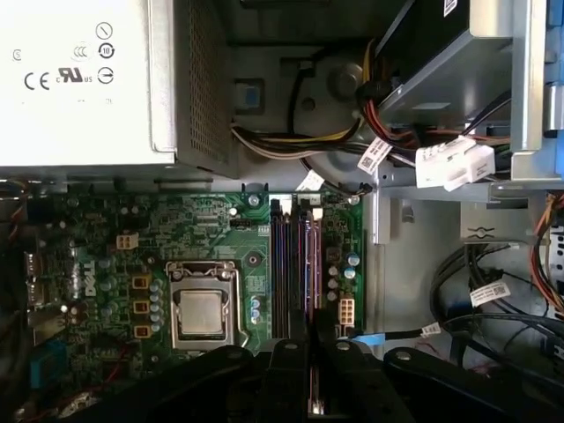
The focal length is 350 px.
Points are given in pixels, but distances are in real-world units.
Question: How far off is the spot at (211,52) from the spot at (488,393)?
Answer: 17.7 centimeters

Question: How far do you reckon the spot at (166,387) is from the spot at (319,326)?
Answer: 6.7 centimeters

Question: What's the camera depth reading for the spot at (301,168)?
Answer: 26.1 centimeters

